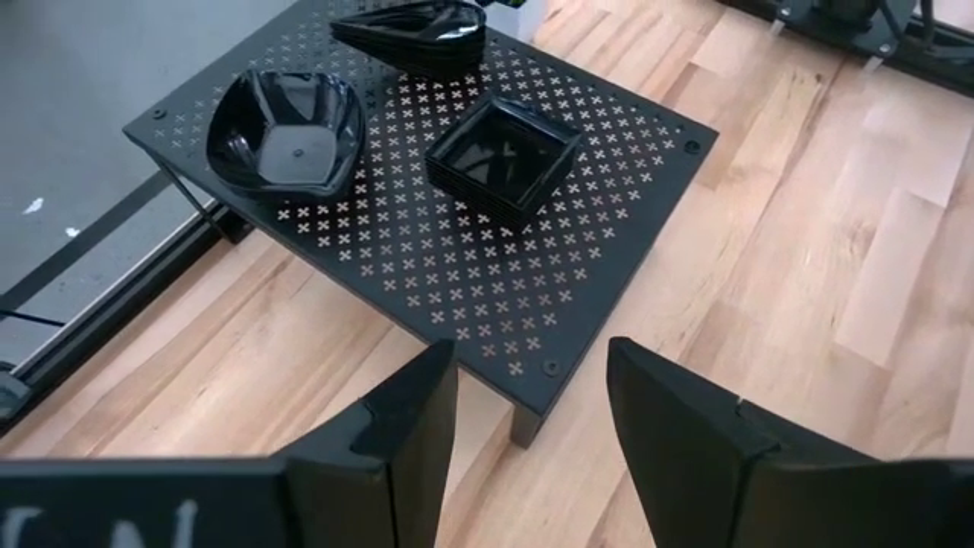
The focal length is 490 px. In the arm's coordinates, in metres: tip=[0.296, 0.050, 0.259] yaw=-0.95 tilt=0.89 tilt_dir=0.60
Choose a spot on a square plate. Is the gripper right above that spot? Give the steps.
Square plate: pixel (502, 152)
Spot straight below the gripper: (495, 508)
Error right in the image ≈ -0.001 m
Error up in the image ≈ 0.160 m
Image right, in the arm's axes = (cos(yaw), sin(yaw)) = (cos(-0.95), sin(-0.95)) = (0.582, -0.813)
Image up, in the arm's axes = (-sin(yaw), cos(yaw)) = (0.813, 0.582)
Move = error right · image right + error up · image up = -0.001 · (0.582, -0.813) + 0.160 · (0.813, 0.582) = (0.129, 0.094) m
Target = tip + move = (0.296, 0.050) + (0.129, 0.094) = (0.425, 0.144) m
Distance to move = √(0.129² + 0.094²) = 0.160 m
Lined up (within 0.02 m)? 0.160 ≥ 0.02, so no
